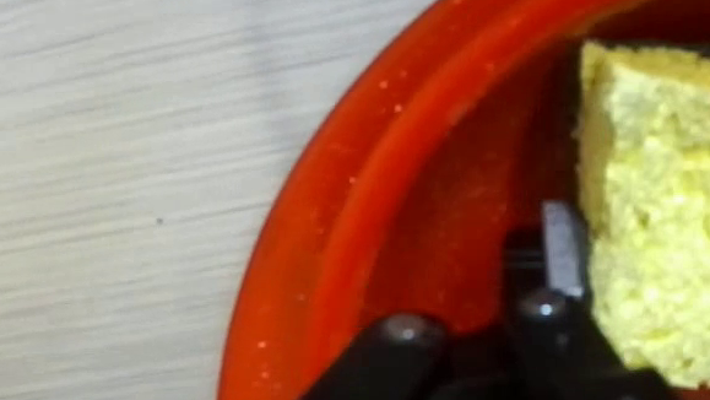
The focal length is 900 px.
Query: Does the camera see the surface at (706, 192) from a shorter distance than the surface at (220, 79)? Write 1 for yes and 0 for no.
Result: 1
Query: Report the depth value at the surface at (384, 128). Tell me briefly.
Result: About 6.6 inches.
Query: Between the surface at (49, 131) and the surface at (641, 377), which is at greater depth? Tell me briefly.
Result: The surface at (49, 131).
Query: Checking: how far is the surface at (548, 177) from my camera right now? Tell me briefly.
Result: 7.2 inches or so.
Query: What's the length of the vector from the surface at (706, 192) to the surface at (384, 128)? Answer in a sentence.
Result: It's about 2.3 inches.
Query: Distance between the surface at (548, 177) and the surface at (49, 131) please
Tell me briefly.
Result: Close to 4.5 inches.
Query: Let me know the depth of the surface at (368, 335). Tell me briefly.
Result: 4.8 inches, roughly.
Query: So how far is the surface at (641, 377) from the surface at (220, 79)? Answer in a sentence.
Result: I'd say 5.1 inches.
